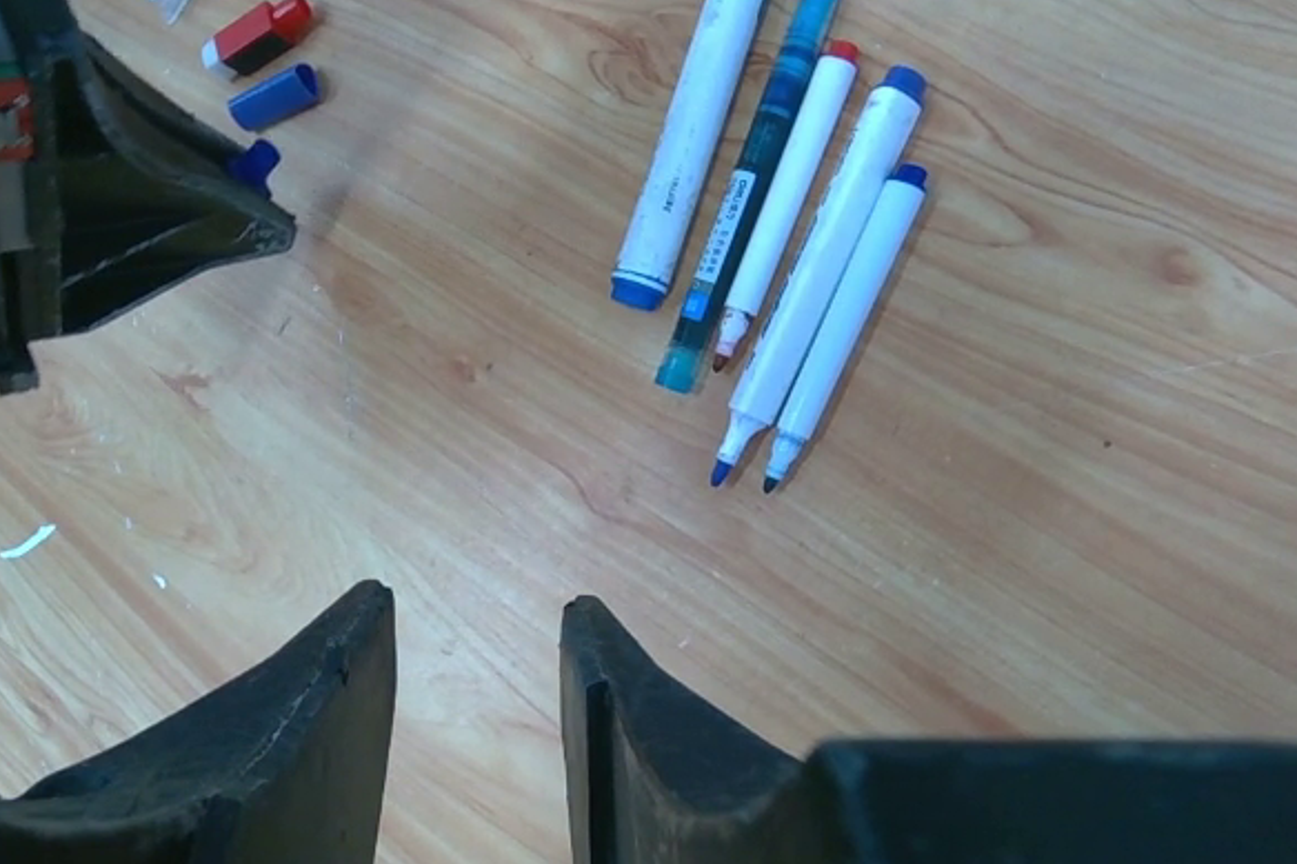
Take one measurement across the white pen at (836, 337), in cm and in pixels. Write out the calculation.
Actual size ≈ 8.7 cm
Opposite edges: (764, 491), (917, 168)
Size in the image = sqrt((917 - 764)^2 + (491 - 168)^2) = 357 px
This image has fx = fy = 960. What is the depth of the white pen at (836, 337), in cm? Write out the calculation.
Distance from the camera = focal length * actual size / size in the image = 960 * 8.7 / 357 = 23.4 cm
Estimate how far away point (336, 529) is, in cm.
31.0
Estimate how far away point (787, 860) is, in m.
0.040
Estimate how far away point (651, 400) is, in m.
0.266
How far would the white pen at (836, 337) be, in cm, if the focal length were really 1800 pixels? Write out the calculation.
Distance from the camera = focal length * actual size / size in the image = 1800 * 8.7 / 357 = 43.9 cm
